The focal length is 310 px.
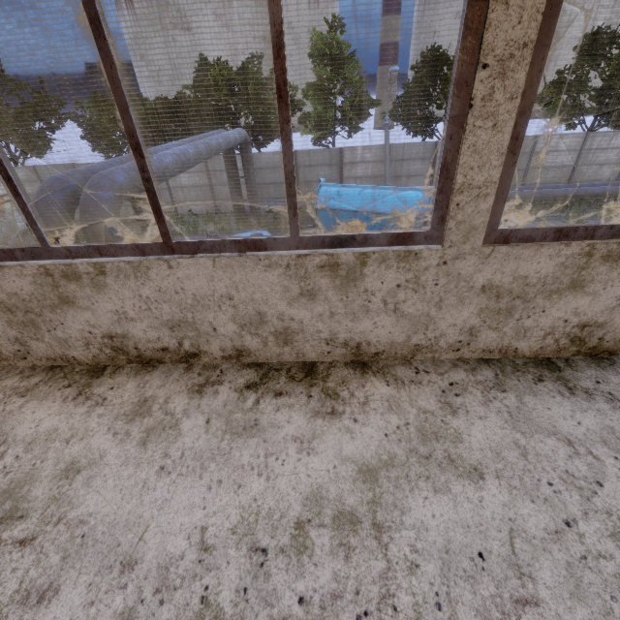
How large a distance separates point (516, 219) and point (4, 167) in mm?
20115

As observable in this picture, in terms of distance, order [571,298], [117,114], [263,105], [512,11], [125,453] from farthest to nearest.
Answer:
[117,114]
[263,105]
[571,298]
[125,453]
[512,11]

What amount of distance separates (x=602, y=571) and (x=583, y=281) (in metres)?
1.35

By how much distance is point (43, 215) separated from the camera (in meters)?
5.11

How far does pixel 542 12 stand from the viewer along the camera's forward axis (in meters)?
1.14

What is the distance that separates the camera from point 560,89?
19.3 meters

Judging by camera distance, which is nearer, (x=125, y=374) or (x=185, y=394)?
(x=185, y=394)

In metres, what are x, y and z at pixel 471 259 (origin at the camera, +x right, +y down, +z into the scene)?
(0.88, -0.28, 1.69)

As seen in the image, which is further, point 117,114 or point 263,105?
point 117,114

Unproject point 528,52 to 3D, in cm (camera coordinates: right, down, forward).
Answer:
(85, -100, 120)

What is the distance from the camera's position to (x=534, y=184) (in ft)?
65.6

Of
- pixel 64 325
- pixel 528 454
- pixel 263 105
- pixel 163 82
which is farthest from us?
pixel 163 82

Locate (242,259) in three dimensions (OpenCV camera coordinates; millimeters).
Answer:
(-377, -285, 1737)

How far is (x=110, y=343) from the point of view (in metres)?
2.12

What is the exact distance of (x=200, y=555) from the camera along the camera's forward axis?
4.10ft

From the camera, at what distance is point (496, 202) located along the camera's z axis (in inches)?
60.8

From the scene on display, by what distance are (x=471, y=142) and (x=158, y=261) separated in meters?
1.69

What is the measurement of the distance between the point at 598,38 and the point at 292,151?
28513mm

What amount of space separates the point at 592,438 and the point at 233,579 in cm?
180

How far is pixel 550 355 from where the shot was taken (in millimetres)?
2043

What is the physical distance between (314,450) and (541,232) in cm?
164

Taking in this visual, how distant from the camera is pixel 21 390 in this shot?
207 centimetres

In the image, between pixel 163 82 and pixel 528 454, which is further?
pixel 163 82
